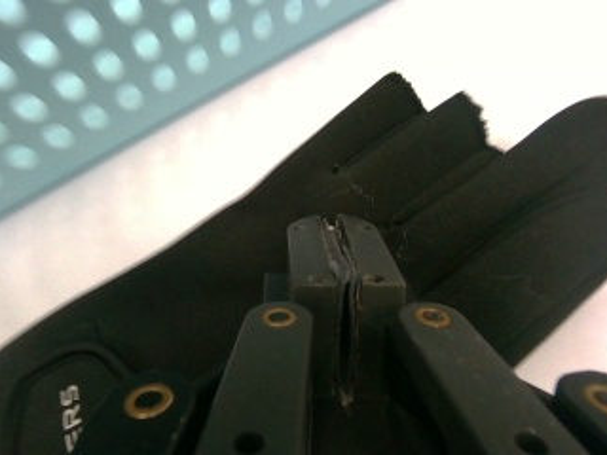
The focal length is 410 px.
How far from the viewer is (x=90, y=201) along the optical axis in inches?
6.50

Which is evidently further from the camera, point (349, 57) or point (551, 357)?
point (349, 57)

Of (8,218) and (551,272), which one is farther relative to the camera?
(8,218)

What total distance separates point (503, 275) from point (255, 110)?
0.392ft

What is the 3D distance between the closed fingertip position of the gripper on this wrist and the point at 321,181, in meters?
0.033

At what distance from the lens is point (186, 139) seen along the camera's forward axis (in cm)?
17.4

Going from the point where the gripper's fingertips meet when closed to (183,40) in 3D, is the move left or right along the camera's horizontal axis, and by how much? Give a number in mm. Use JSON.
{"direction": "left", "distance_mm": 51}

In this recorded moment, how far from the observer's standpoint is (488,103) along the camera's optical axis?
0.545 feet

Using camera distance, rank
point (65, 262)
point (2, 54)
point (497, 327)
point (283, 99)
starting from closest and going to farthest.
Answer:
point (497, 327) < point (2, 54) < point (65, 262) < point (283, 99)

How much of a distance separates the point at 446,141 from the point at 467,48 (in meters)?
0.074

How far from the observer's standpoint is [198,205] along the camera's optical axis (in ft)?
0.520

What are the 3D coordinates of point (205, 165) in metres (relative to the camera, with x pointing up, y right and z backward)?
(0.025, -0.040, -0.167)

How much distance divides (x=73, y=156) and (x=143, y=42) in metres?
0.055

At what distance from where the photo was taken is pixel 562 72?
169 mm

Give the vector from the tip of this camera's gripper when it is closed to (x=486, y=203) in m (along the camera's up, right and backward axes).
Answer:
(0.013, 0.044, 0.000)

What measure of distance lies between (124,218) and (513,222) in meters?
0.135

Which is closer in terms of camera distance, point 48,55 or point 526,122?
point 48,55

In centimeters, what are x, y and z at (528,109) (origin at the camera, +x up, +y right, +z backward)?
(4.6, 8.8, -16.3)

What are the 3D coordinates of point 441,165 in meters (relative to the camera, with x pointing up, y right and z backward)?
(0.019, 0.043, -0.129)

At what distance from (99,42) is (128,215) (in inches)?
2.45

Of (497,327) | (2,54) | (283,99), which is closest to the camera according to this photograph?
(497,327)

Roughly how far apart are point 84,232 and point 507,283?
0.148 metres

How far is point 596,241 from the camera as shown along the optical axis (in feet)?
0.354

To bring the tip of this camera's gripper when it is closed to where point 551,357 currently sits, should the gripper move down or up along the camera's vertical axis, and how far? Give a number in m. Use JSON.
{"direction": "down", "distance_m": 0.030}

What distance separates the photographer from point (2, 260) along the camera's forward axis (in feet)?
0.516

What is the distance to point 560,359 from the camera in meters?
0.116

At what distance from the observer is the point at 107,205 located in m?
0.163
